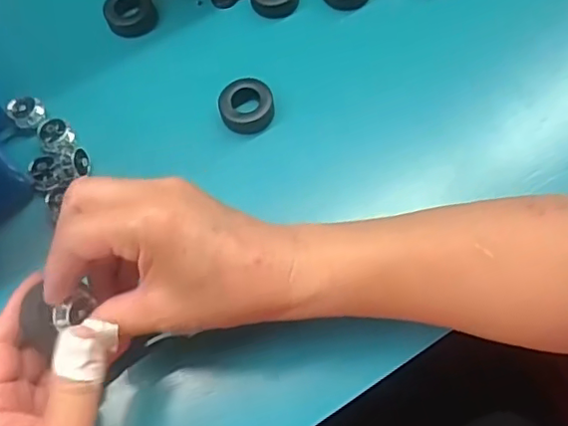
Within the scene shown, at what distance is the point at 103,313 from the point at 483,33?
34.9 centimetres

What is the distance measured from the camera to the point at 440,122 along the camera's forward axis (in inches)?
16.29

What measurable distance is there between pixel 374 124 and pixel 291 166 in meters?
0.068

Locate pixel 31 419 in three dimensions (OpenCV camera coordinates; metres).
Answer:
(-0.122, 0.099, 0.286)

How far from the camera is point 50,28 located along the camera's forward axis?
47.5cm

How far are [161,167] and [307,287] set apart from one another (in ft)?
0.554

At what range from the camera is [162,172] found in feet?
1.344

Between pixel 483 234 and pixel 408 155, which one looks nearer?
pixel 483 234

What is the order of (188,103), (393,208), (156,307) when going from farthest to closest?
1. (188,103)
2. (393,208)
3. (156,307)

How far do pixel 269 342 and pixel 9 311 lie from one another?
0.511 feet

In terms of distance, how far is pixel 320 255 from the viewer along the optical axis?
29.6 cm

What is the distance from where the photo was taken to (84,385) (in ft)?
0.919

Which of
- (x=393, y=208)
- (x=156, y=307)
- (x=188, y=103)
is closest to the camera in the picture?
(x=156, y=307)

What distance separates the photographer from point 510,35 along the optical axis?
0.452 m

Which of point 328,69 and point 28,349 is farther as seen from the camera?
point 328,69

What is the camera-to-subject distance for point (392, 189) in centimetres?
40.0

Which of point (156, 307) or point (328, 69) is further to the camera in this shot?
point (328, 69)

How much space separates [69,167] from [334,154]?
18.0 cm

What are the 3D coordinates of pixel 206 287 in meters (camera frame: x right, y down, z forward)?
(-0.037, 0.035, 0.281)

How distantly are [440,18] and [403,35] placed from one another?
0.116ft

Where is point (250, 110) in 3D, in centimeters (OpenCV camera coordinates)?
(-2.3, -7.2, 41.4)

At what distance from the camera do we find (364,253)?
29.7 cm

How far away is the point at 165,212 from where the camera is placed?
0.912 feet
